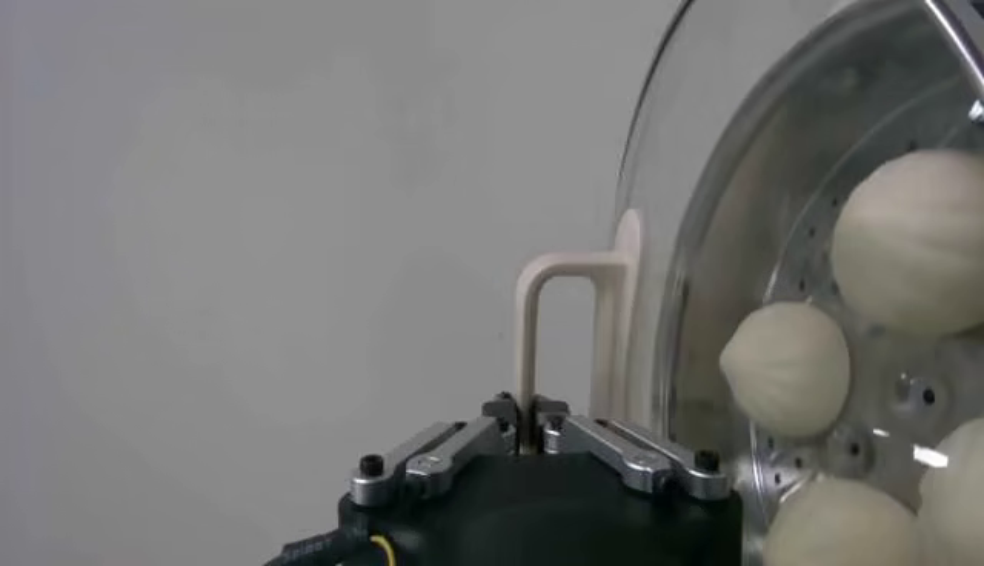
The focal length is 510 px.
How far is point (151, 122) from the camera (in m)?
0.512
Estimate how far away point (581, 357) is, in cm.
55.9
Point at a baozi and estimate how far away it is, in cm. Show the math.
Location: (784, 368)
Edges: (753, 421), (826, 316)
Size in pixels = √((826 − 753)² + (421 − 316)²) = 128 px
Real size ≈ 7.1 cm
Distance from the camera = focal length × real size / size in pixels = 510 × 7.1 / 128 = 28.3 cm
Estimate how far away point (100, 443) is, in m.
0.563
